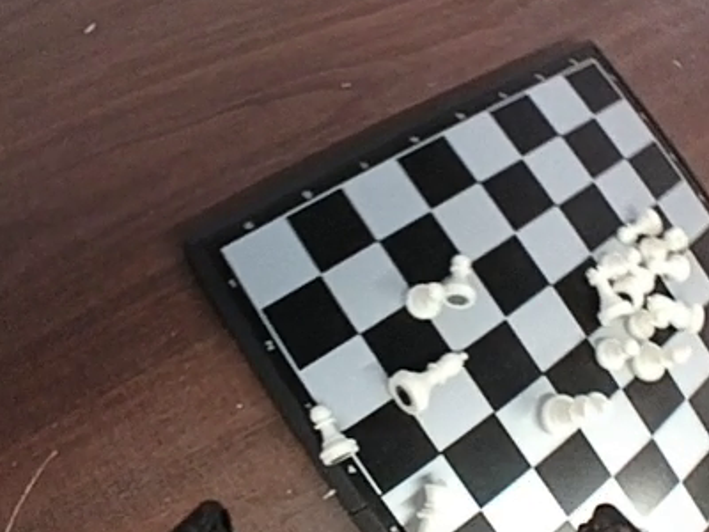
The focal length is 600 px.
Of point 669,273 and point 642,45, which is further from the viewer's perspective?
point 642,45

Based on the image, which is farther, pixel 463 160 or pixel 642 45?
pixel 642 45

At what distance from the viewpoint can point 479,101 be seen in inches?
12.28

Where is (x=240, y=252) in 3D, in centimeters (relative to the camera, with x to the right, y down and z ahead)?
(-5.1, -0.6, 26.5)

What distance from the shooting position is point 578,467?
25.9 centimetres

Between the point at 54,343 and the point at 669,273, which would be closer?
the point at 54,343

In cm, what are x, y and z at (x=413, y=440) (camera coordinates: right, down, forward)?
(2.5, 7.6, 25.2)

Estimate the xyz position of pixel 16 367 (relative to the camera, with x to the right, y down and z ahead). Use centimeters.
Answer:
(-15.7, 4.9, 24.6)

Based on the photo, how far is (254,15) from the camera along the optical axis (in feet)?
1.065

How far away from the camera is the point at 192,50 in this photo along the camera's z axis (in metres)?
0.310

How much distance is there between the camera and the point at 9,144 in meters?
0.276

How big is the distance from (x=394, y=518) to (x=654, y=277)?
18.4 cm

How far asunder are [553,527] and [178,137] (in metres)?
0.265

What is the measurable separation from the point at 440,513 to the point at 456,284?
0.103 metres

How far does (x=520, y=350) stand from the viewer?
0.894 feet

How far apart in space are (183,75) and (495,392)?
0.751 feet

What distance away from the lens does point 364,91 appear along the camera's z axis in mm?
321

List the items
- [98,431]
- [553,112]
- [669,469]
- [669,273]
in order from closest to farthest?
[98,431] < [669,469] < [669,273] < [553,112]

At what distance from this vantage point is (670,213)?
314 millimetres

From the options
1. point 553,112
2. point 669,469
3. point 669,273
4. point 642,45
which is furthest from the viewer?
point 642,45

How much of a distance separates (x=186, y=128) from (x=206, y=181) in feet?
0.107

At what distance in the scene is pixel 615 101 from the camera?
13.07 inches

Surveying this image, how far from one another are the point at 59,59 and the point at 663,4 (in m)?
0.435
